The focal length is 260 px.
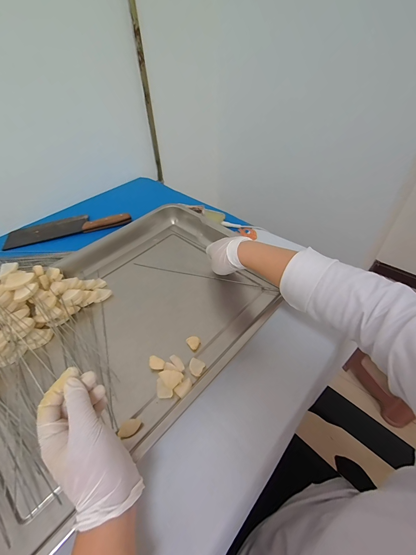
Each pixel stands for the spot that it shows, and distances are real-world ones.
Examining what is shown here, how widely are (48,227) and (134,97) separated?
480 mm

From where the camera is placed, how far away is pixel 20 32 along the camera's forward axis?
2.029 feet

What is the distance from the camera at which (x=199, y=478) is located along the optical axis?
327 mm

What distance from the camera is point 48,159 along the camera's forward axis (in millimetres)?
763

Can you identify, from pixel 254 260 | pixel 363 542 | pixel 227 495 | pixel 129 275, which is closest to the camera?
pixel 363 542

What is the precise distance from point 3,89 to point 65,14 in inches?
9.22

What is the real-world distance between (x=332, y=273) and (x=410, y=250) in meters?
1.335

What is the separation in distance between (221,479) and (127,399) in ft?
0.547

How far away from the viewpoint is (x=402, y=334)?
11.36 inches

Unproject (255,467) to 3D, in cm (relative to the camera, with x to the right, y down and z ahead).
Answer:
(6.0, 24.4, 33.7)

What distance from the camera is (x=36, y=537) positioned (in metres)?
0.303

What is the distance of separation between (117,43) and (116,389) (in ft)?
2.898

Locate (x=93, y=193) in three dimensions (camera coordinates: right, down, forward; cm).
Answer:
(-38.1, -27.7, 86.8)

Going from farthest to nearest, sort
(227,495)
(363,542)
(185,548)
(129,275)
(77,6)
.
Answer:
(77,6)
(129,275)
(227,495)
(185,548)
(363,542)

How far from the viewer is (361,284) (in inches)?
13.30

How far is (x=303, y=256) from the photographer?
1.249 feet

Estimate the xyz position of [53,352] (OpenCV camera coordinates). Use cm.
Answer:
(-26.3, 12.8, 44.8)

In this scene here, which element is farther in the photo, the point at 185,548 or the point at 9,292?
the point at 9,292

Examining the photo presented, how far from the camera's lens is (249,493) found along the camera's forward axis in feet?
1.057

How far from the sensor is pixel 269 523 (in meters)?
0.376

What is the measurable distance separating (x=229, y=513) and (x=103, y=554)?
158 mm

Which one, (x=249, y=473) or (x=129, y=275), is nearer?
(x=249, y=473)

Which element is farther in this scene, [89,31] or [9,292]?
[89,31]
